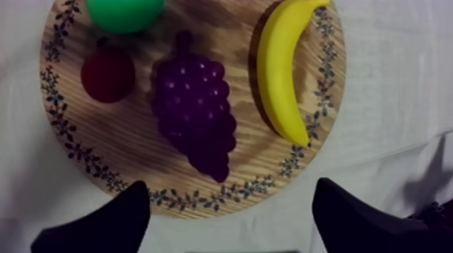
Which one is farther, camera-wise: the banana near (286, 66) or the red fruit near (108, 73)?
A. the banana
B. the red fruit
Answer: A
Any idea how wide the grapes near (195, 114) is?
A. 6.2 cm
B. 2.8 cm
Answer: A
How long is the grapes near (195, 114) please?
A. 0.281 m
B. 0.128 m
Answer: B
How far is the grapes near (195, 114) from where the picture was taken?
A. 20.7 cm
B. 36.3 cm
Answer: A
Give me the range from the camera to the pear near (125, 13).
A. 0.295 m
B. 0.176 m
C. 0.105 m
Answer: B
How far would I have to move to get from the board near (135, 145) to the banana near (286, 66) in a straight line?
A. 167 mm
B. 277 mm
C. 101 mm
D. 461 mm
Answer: A
